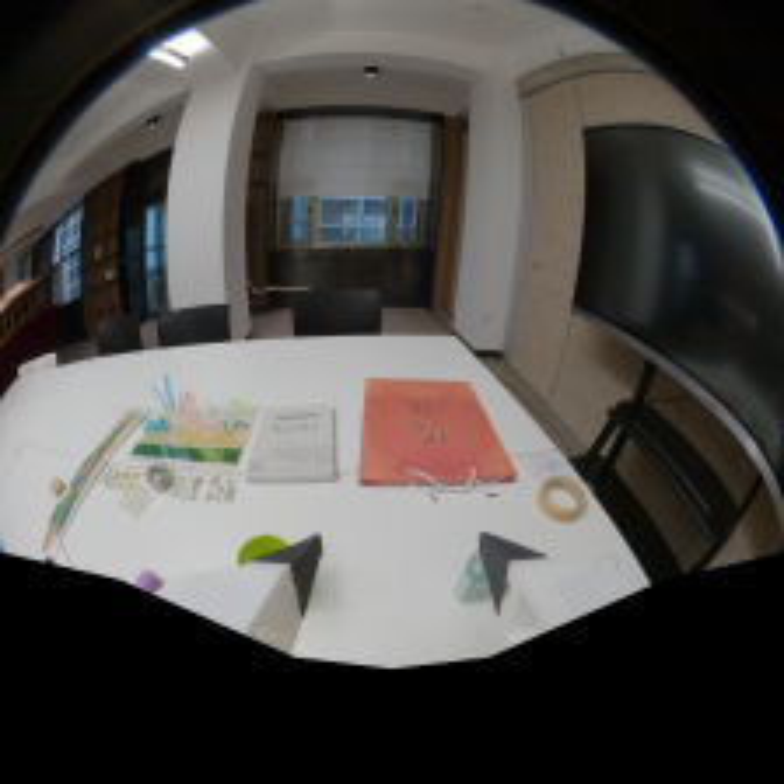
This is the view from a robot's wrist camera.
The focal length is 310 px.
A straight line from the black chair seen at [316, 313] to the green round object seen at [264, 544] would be 143 centimetres long.
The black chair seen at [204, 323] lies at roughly 134 centimetres from the camera.
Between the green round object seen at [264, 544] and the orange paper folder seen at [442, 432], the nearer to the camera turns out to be the green round object.
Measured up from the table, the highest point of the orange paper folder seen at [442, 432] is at 2 centimetres.
